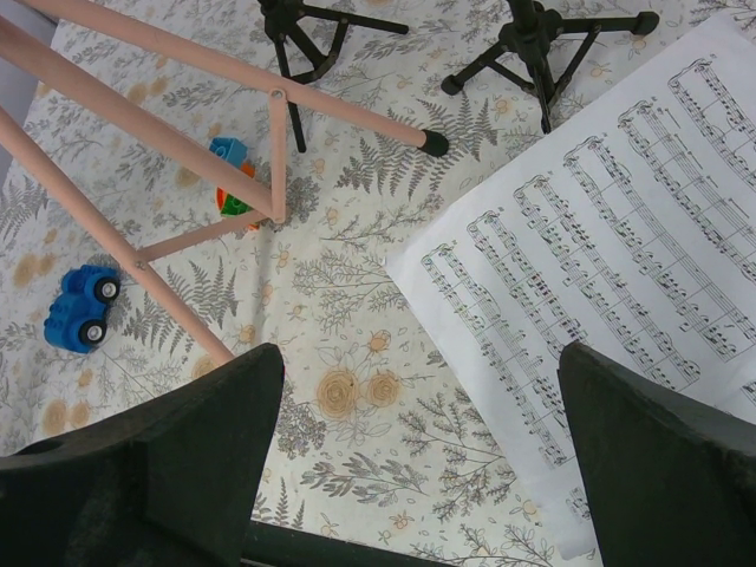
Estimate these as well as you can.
Operator: Which way would you flick the black stand post located at (538, 26), left or right from the camera's view, to widen its gap to the page located at (684, 239)?
(A) left (B) right
Robot: A
Operator: Should the camera pan left to bring the black stand post located at (538, 26) to the centre of the shot?
(A) no (B) yes
Robot: A
Operator: Suppose the picture were reflected as in a mirror. Where would the gripper sit relative to the page located at (684, 239), left or right?
(A) right (B) left
Robot: A
